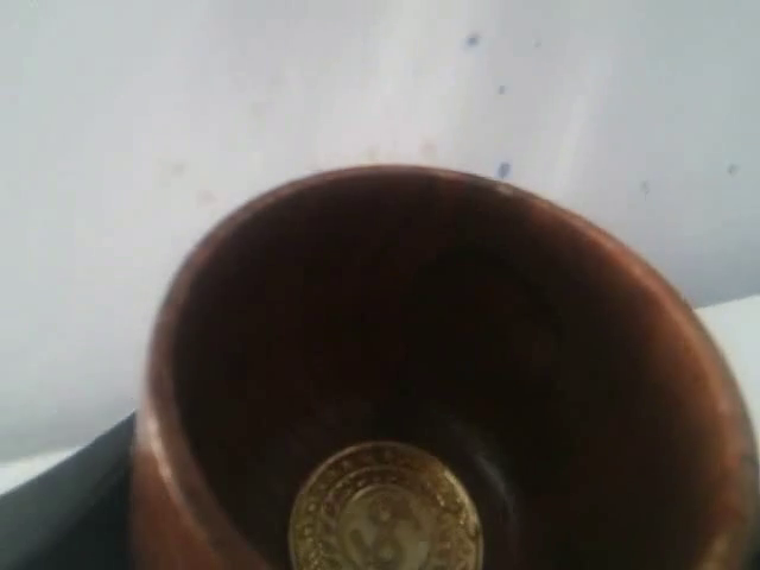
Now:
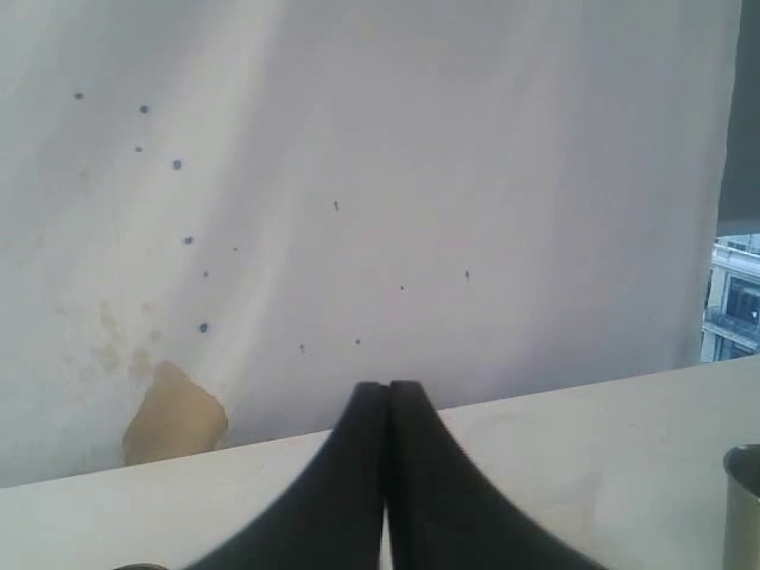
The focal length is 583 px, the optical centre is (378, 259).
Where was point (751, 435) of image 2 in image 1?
out of view
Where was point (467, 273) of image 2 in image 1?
out of view
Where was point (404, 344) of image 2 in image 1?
out of view
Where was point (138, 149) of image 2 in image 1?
out of view
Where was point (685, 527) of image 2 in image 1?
out of view
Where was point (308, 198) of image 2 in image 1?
out of view
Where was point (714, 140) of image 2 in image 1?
out of view
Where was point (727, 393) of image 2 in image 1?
out of view
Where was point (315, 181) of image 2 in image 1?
out of view
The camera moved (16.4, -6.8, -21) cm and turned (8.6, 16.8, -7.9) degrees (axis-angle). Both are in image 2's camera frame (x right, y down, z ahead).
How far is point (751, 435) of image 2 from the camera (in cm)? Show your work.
Match in image 1: out of view, so can't triangulate
Depth ≈ 72.2 cm
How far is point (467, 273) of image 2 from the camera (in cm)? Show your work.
Match in image 1: out of view, so can't triangulate
Depth ≈ 78.3 cm
